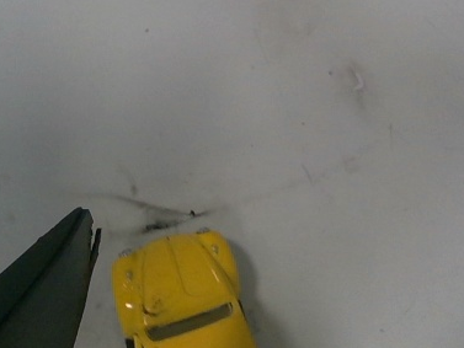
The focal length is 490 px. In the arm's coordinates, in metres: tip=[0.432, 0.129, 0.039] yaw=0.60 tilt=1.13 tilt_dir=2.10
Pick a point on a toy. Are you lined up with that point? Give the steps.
Toy: pixel (184, 305)
Going straight down, the gripper lands at: (217, 300)
Error right in the picture: about -0.011 m
Error up in the picture: about -0.002 m
Picture right, in the arm's axes = (cos(yaw), sin(yaw)) = (cos(0.60), sin(0.60)) = (0.825, 0.565)
Picture up, in the arm's axes = (-sin(yaw), cos(yaw)) = (-0.565, 0.825)
Move = error right * picture right + error up * picture up = -0.011 * (0.825, 0.565) + (-0.002) * (-0.565, 0.825) = (-0.008, -0.008) m
Target = tip + move = (0.432, 0.129) + (-0.008, -0.008) = (0.424, 0.121) m
Distance to move = sqrt((-0.008)^2 + (-0.008)^2) = 0.011 m
Lined up (within 0.02 m)? 0.011 < 0.02, so yes
